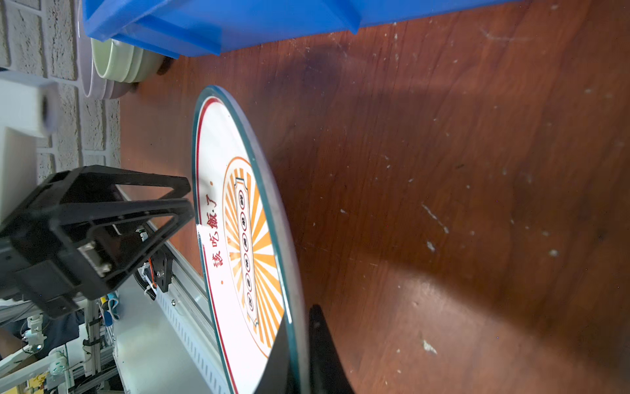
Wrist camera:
Of point x=210, y=332 and point x=299, y=88, the one in front from the camera's view is point x=299, y=88.
The range from the camera to point x=215, y=114 is 148 mm.
Between point x=456, y=85 and point x=46, y=150, the nearer to the camera turns out to be point x=456, y=85.
The depth gap between point x=71, y=252 and the farther point x=163, y=295 is 237 mm.
